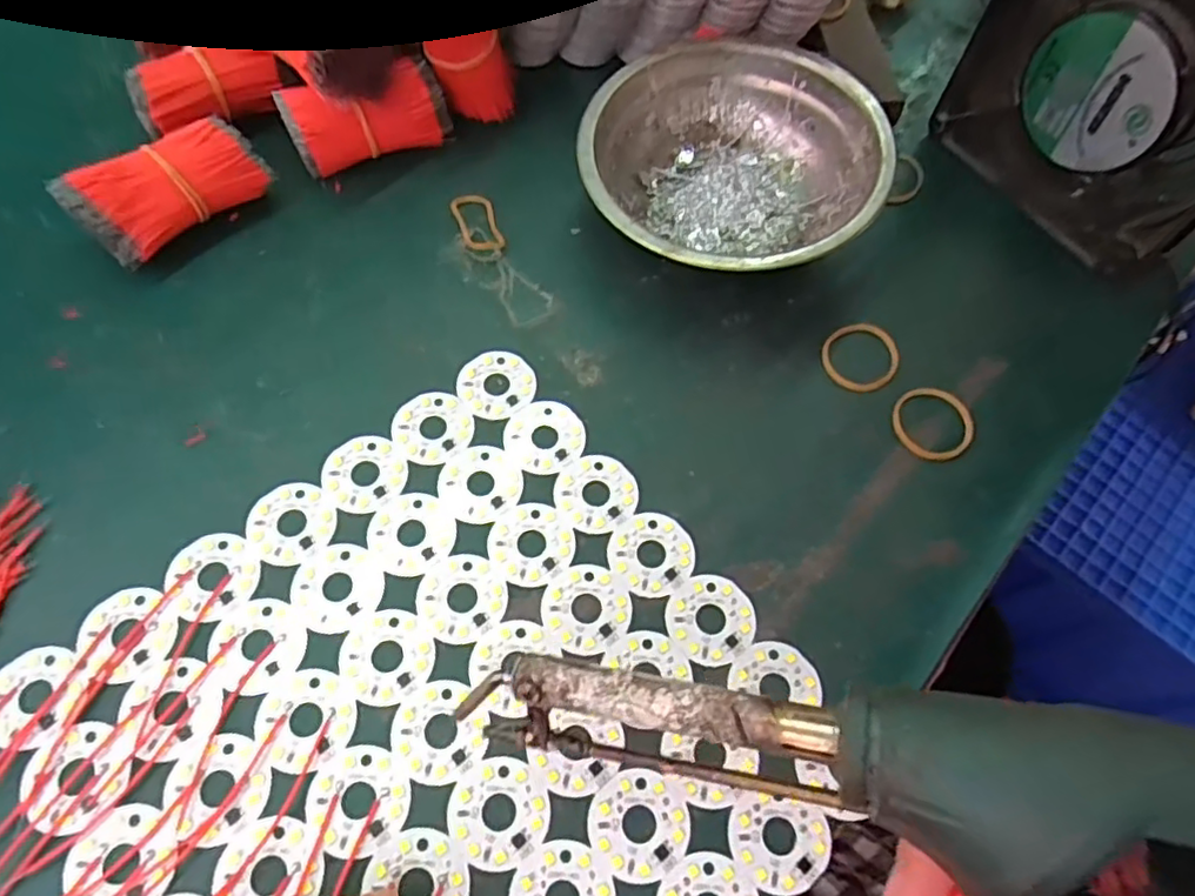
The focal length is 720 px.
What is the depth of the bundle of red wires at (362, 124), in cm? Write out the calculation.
Edge pixels: (290, 137), (443, 94)
True size ~ 7.3 cm
Apparent size = sqrt((443 - 290)**2 + (137 - 94)**2) = 159 px
Depth = focal length * true size / apparent size = 720 * 7.3 / 159 = 33.1 cm
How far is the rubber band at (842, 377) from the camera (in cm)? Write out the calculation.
Edge pixels: (820, 358), (900, 358)
True size ~ 3.4 cm
Apparent size = 900 - 820 = 80 px
Depth = focal length * true size / apparent size = 720 * 3.4 / 80 = 30.6 cm
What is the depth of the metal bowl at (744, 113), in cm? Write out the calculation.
Edge pixels: (576, 158), (898, 158)
True size ~ 14.1 cm
Apparent size = 898 - 576 = 322 px
Depth = focal length * true size / apparent size = 720 * 14.1 / 322 = 31.5 cm
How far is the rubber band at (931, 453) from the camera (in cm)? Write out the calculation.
Edge pixels: (892, 424), (975, 424)
True size ~ 3.3 cm
Apparent size = 975 - 892 = 83 px
Depth = focal length * true size / apparent size = 720 * 3.3 / 83 = 28.6 cm
